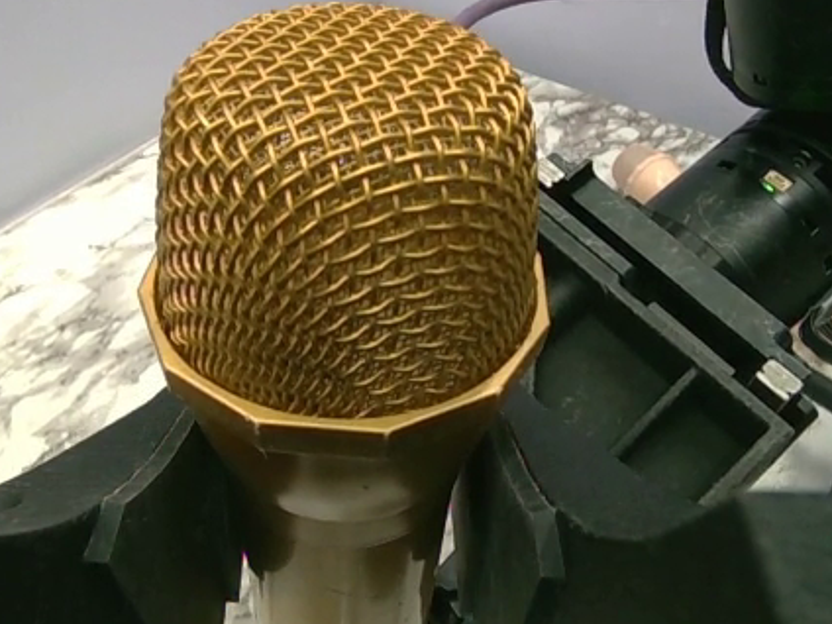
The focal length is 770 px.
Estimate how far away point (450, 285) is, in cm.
8.0
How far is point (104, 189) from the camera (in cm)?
71.2
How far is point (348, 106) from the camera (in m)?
0.076
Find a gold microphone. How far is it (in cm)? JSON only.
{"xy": [346, 311], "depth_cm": 7.8}
